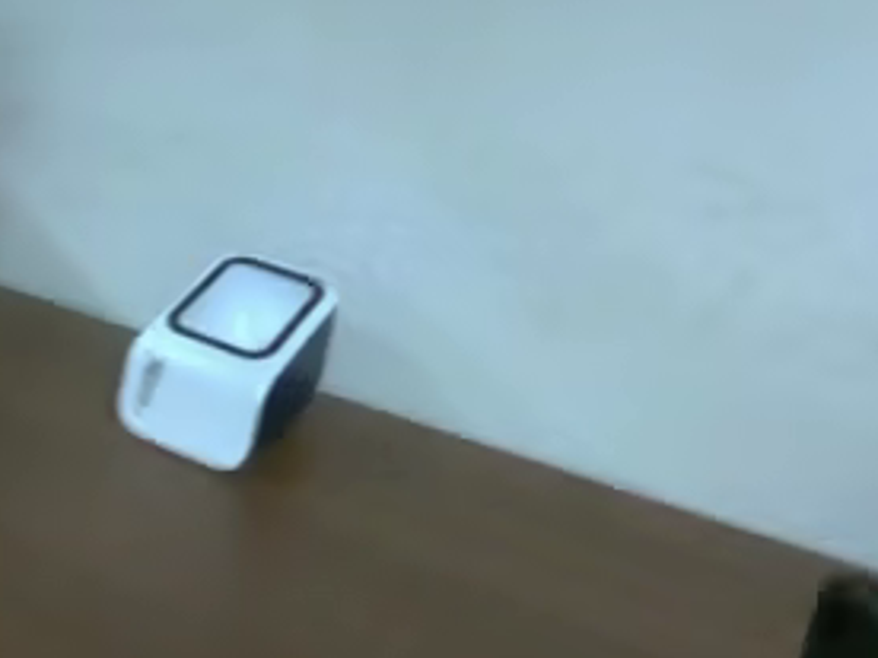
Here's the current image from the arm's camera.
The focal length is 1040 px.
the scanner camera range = 0.58 metres.
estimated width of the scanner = 0.11 metres.
